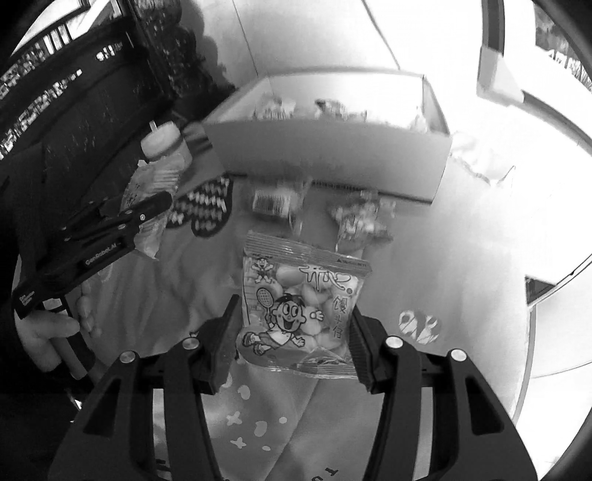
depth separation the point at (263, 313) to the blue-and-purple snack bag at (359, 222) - 15 cm
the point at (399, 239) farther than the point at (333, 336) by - 16 cm
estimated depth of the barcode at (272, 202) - 27 cm
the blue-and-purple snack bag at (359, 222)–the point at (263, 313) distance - 18 cm
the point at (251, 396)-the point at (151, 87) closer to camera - the point at (251, 396)
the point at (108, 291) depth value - 30 cm
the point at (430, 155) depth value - 20 cm
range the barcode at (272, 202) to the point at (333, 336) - 20 cm
